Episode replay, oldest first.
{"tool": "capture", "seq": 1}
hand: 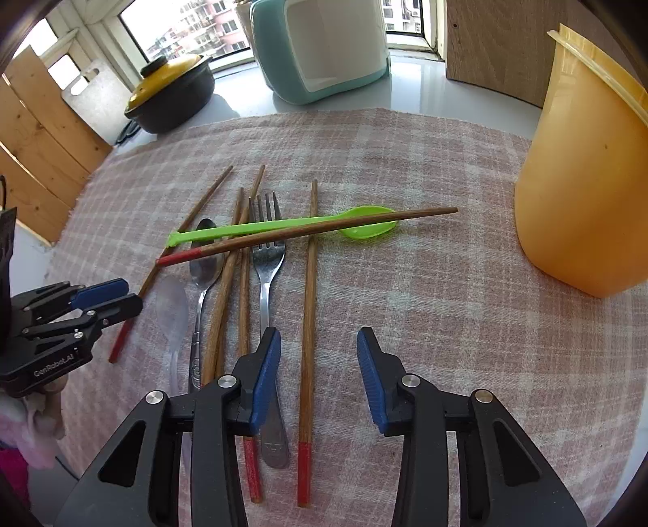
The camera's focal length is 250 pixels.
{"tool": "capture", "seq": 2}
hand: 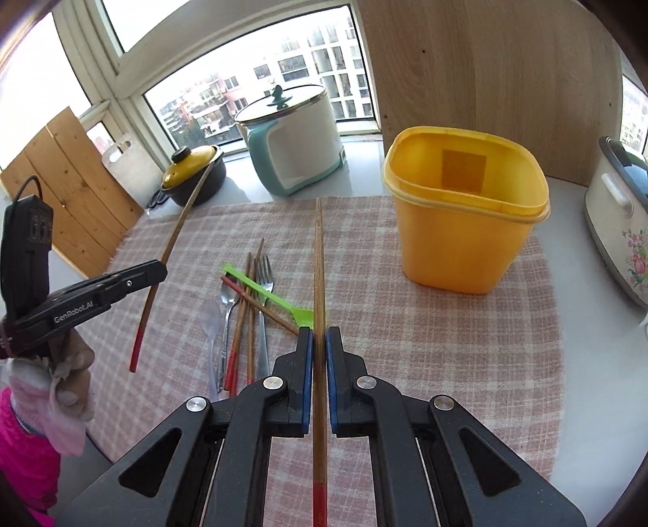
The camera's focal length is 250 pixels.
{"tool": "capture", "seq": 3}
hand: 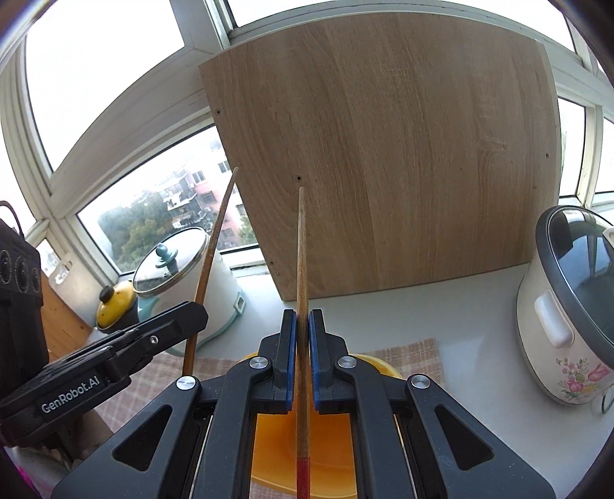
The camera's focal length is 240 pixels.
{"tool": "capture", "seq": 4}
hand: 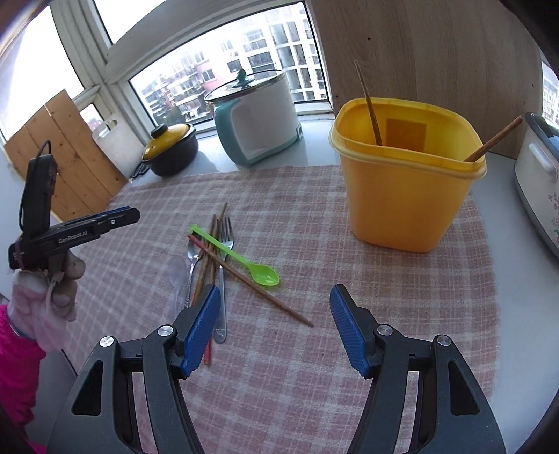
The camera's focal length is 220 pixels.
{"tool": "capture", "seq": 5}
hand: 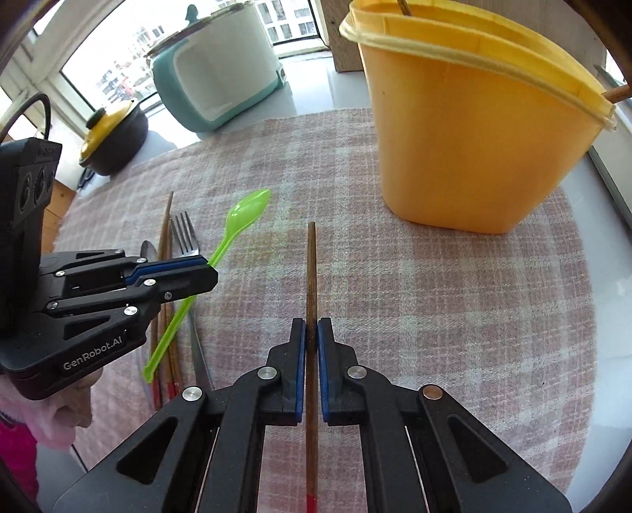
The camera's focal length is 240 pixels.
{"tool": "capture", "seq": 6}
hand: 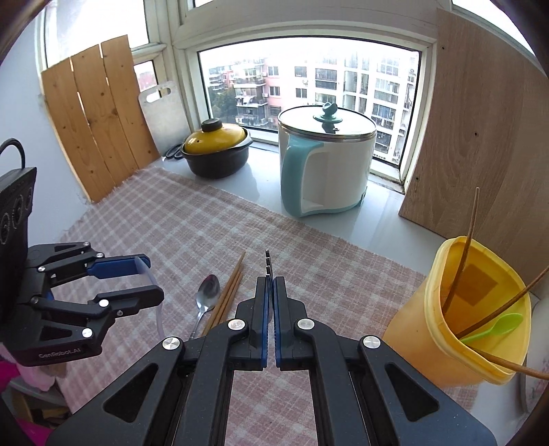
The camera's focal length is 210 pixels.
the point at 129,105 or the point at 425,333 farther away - the point at 129,105
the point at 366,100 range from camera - 371 mm
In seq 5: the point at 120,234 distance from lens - 247 mm
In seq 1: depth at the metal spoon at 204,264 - 171 mm
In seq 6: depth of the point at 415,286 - 248 mm
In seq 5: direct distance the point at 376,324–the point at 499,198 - 111 mm
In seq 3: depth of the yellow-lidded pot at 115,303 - 409 mm
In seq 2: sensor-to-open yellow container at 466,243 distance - 175 mm
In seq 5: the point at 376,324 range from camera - 149 mm
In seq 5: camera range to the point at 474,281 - 142 mm
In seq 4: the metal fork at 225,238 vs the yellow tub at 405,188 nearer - the yellow tub
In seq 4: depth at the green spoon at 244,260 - 270 mm
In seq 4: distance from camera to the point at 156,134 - 444 mm
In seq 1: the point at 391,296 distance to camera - 139 mm
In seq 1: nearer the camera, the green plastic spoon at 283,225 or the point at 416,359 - the point at 416,359
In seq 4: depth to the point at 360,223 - 223 mm
